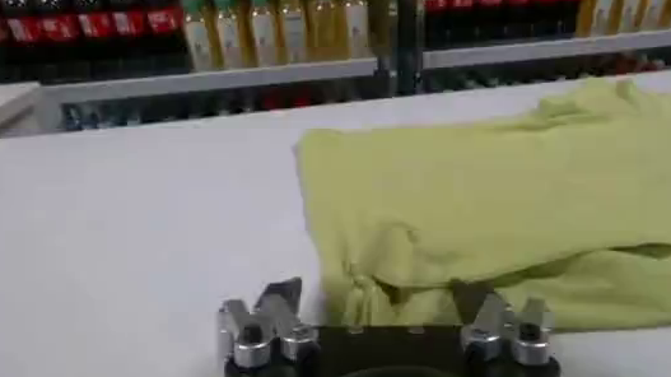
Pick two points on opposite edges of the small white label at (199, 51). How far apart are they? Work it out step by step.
Physical span ≈ 10.6 cm
Opposite edges: (194, 22), (203, 71)
Apparent span = √((203 − 194)² + (71 − 22)²) = 50 px
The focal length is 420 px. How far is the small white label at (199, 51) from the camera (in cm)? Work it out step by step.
Depth = focal length × physical span / apparent span = 420 × 10.6 / 50 = 89.0 cm
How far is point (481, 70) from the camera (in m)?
1.247
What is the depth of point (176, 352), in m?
0.214
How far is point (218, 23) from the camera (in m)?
0.939
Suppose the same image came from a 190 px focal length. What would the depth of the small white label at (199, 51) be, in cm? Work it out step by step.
Depth = focal length × physical span / apparent span = 190 × 10.6 / 50 = 40.3 cm
